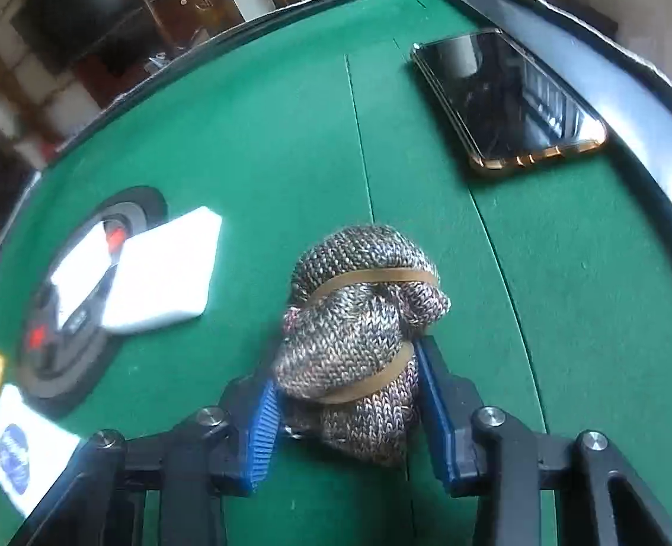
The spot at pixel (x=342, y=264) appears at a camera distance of 10.3 centimetres.
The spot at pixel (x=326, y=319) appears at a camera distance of 9.7 centimetres.
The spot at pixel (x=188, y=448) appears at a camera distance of 6.6 centimetres.
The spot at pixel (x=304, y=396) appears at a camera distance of 9.5 centimetres.
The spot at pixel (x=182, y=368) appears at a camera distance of 16.8 centimetres.
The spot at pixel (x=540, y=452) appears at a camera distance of 6.6 centimetres.
